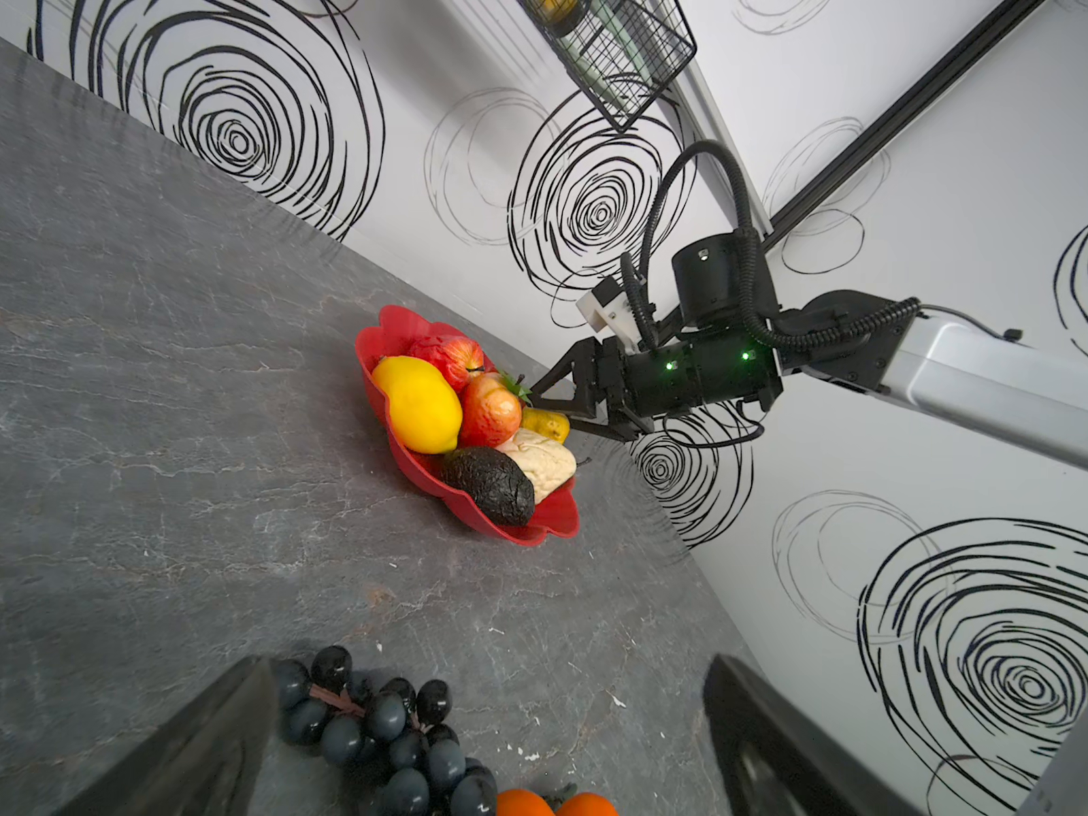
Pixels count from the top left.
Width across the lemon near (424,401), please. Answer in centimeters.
about 5.4 cm
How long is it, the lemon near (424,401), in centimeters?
about 7.8 cm
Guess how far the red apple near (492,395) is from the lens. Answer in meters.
about 0.380 m
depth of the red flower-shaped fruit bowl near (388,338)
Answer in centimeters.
about 40.5 cm
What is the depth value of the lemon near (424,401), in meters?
about 0.356 m
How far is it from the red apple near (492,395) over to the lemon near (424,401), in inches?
about 2.3 in
